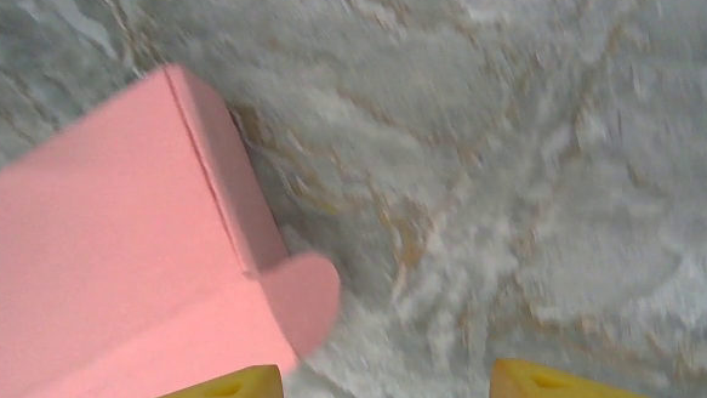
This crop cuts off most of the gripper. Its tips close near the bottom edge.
Operator: Left or right: where is the paper box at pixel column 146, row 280 relative to the jaws?
A) left
B) right
Robot: A
Operator: Tell me the along-axis distance from the gripper's tips to the paper box.
A) 0.09 meters
B) 0.19 meters
Robot: A
